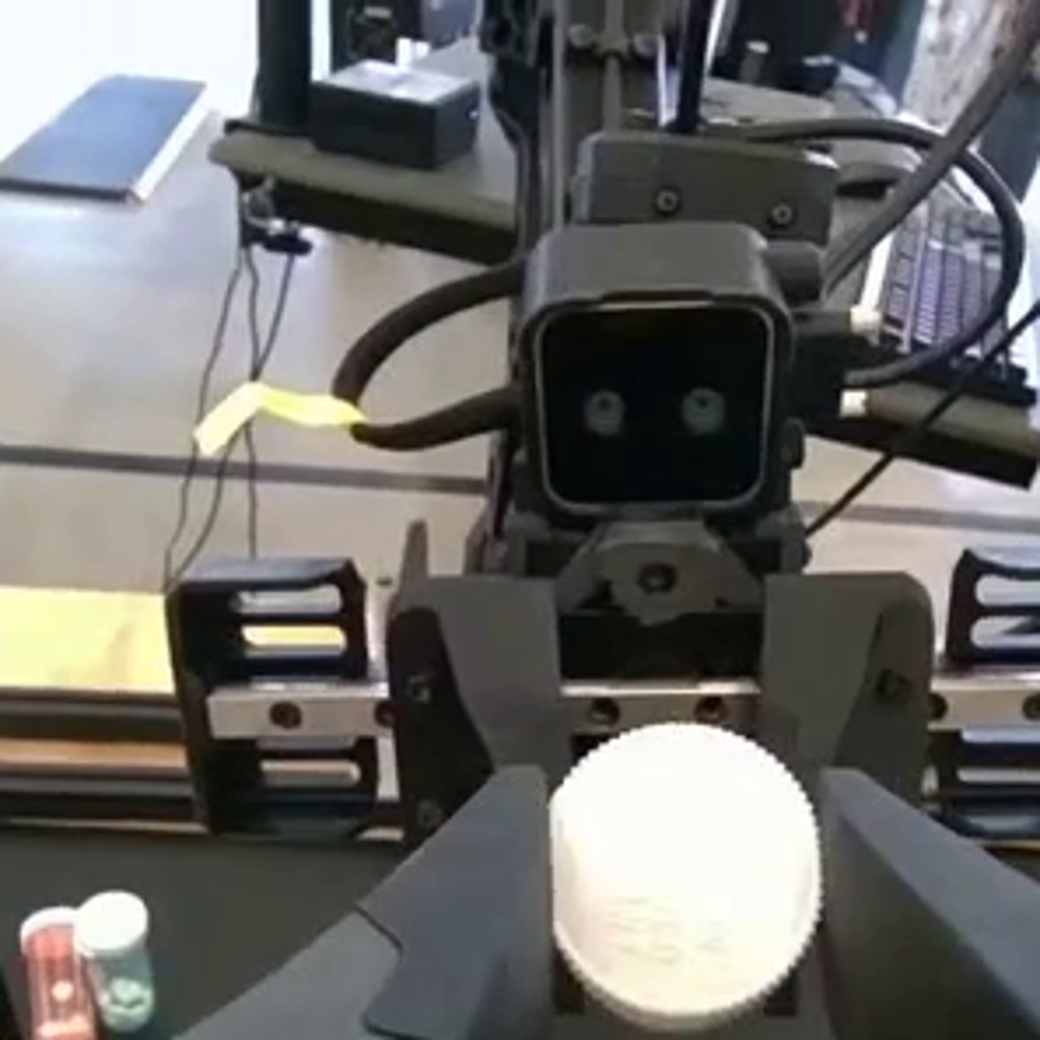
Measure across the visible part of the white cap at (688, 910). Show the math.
True size: about 2.6 cm
Edge pixels: (679, 722), (694, 1026)
Size in the image = sqrt((694 - 679)^2 + (1026 - 722)^2) = 304 px
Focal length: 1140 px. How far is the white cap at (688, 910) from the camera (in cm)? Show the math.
Distance = focal length * true size / size in the image = 1140 * 2.6 / 304 = 9.8 cm
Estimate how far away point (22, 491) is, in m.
2.17
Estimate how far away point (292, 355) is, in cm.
273.9
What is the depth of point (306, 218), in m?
0.97
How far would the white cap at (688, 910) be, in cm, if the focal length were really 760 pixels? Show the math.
Distance = focal length * true size / size in the image = 760 * 2.6 / 304 = 6.5 cm
